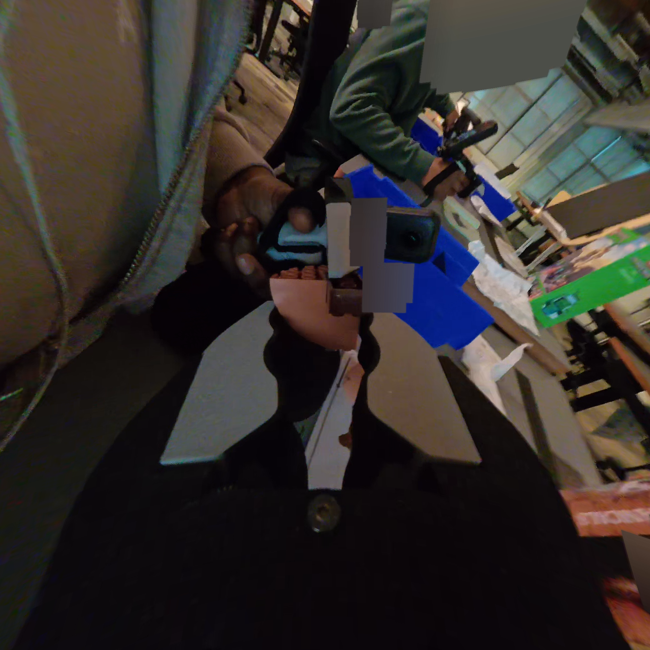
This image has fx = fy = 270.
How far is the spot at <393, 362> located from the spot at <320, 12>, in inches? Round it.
36in
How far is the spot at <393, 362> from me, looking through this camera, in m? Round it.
It's roughly 0.09m from the lens.
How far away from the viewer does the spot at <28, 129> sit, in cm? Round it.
Maybe 8cm.
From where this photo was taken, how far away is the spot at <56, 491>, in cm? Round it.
Around 15cm.
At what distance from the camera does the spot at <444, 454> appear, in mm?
That's 63mm.
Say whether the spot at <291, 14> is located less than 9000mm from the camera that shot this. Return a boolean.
true
